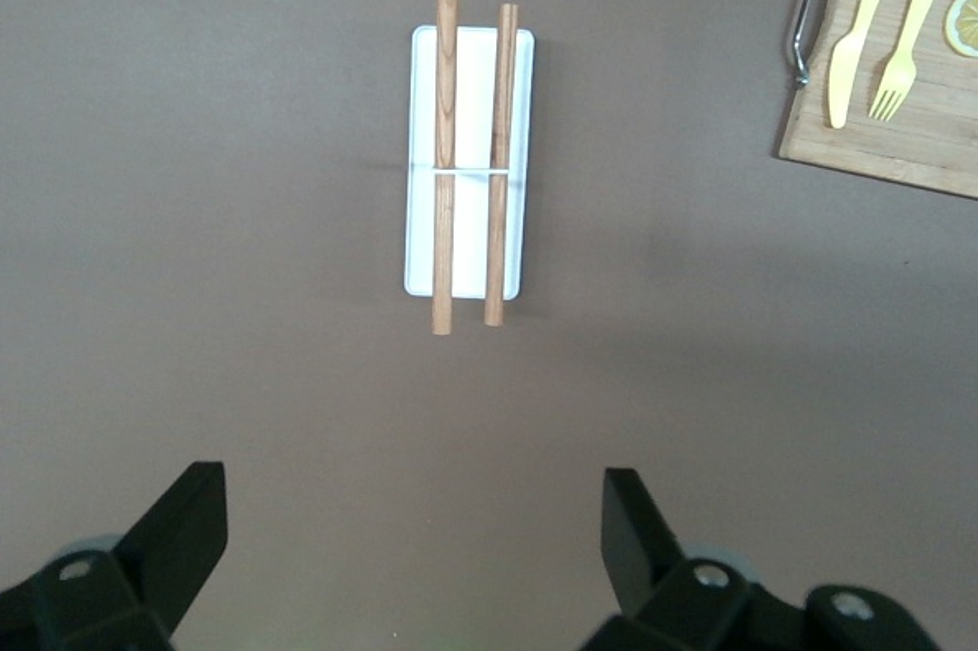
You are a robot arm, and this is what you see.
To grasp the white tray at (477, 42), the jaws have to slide right.
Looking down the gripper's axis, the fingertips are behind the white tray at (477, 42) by 388 mm.
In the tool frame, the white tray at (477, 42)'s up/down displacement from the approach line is 213 mm up.
